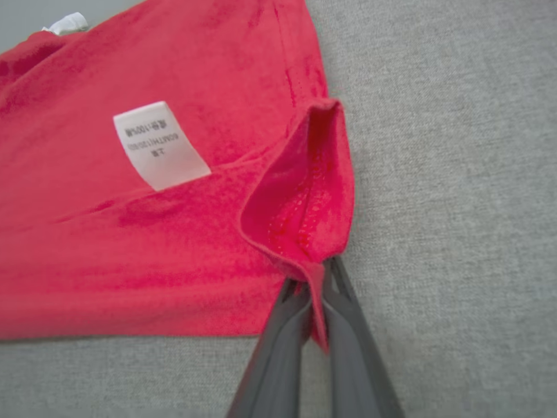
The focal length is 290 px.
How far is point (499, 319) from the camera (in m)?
0.085
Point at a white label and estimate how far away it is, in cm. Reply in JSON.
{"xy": [164, 157], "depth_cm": 11.2}
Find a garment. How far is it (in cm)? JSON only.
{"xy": [84, 254], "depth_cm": 12.5}
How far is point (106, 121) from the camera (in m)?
0.159
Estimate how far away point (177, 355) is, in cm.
10.9
